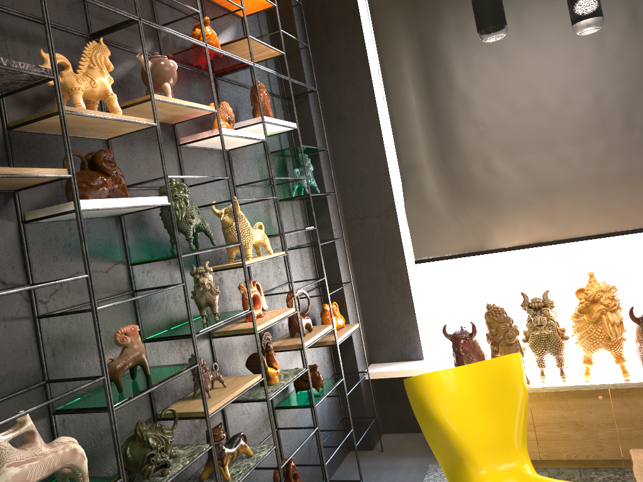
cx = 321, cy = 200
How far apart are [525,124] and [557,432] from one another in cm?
204

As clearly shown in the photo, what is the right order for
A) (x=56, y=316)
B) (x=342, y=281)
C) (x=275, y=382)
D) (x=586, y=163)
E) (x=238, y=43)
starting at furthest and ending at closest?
(x=342, y=281)
(x=586, y=163)
(x=238, y=43)
(x=275, y=382)
(x=56, y=316)

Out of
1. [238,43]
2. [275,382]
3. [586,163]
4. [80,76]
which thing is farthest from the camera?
[586,163]

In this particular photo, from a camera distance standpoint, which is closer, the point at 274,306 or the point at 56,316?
the point at 56,316

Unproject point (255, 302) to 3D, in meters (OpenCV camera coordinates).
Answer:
(-0.37, 0.56, 3.07)

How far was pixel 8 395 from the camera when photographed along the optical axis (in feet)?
5.88

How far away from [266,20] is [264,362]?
2.59 m

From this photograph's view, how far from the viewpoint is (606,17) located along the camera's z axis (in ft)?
12.3

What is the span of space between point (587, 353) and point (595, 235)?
2.96ft

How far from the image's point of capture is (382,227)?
4371mm

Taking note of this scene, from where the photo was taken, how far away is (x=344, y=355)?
13.8 feet

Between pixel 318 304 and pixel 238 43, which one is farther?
pixel 318 304

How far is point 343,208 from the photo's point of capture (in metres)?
4.48

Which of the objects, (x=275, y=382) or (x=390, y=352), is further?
(x=390, y=352)

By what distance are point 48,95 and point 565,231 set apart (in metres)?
3.33

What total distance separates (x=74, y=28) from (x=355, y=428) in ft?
10.9

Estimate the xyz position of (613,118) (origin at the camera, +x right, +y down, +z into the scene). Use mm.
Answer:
(1977, -558, 3756)

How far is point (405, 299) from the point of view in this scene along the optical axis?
432 centimetres

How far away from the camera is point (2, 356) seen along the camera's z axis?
1797mm

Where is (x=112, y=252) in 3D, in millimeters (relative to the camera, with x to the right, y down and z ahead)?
(-877, 217, 2325)

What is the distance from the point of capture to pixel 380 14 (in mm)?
4325

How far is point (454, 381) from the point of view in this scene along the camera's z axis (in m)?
2.90

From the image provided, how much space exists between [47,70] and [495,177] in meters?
3.09
